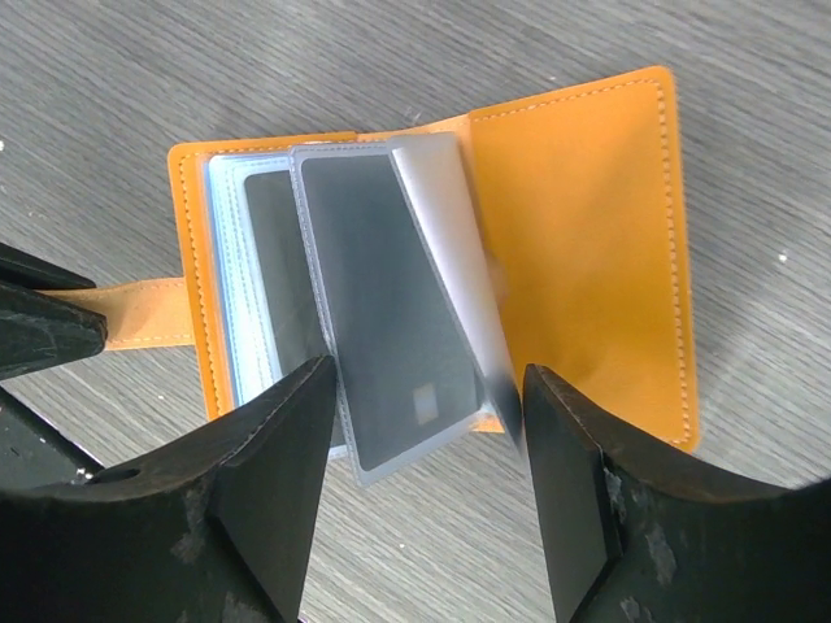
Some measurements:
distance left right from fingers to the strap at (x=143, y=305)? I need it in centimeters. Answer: My estimate is 8 centimeters left.
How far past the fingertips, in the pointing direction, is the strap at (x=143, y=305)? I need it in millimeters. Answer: 24 millimeters along the approach axis.
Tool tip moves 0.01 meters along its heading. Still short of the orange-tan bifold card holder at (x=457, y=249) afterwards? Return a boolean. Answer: true
